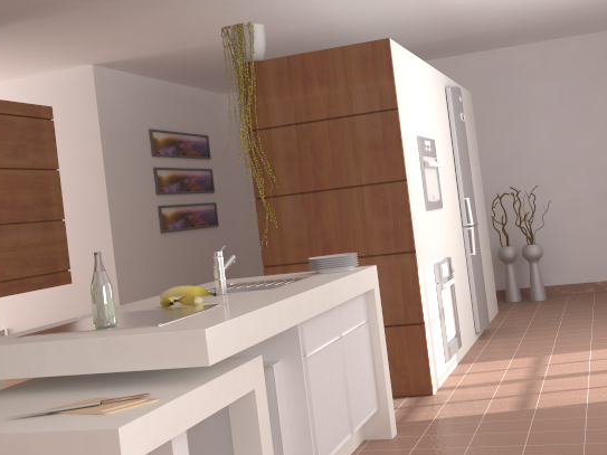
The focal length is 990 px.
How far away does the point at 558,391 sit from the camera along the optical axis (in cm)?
531

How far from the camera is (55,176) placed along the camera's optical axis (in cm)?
652

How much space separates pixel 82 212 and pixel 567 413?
15.0 feet

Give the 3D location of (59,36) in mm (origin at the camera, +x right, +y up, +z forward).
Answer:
(-1682, 1320, 6715)

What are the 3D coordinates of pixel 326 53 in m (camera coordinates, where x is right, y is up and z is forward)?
(0.13, 0.99, 5.64)

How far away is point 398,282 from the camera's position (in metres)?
5.59

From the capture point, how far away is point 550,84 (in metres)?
9.88

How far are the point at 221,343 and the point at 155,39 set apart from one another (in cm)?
490

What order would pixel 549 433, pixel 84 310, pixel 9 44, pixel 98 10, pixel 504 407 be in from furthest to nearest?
pixel 84 310 > pixel 9 44 > pixel 98 10 > pixel 504 407 > pixel 549 433

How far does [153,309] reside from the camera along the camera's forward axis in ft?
11.7

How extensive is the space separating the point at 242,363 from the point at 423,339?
268 centimetres

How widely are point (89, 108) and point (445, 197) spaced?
120 inches

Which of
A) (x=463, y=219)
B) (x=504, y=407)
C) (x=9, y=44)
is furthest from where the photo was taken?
(x=463, y=219)

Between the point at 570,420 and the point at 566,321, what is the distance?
346 cm

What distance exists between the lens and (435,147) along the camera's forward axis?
6.61 metres

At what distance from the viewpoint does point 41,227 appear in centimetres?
629

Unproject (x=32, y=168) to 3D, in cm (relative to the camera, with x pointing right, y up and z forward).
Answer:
(-174, 38, 626)

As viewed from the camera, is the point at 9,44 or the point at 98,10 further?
the point at 9,44

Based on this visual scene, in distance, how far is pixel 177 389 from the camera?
2677mm

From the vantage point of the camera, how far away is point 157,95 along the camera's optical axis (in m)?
9.13

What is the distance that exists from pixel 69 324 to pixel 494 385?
122 inches

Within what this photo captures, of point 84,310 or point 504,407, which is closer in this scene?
point 504,407

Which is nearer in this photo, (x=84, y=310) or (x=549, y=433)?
(x=549, y=433)
